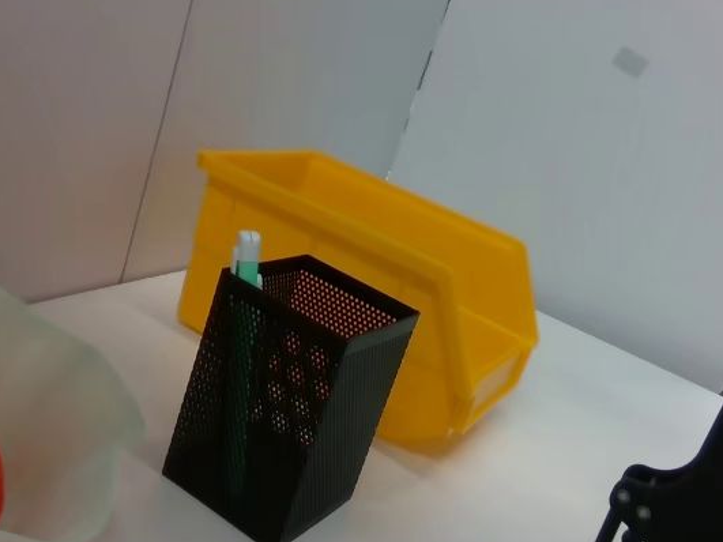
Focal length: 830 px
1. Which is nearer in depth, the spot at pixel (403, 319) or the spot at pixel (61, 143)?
spot at pixel (403, 319)
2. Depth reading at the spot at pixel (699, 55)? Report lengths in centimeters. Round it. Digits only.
79
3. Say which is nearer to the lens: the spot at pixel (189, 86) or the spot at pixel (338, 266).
spot at pixel (338, 266)
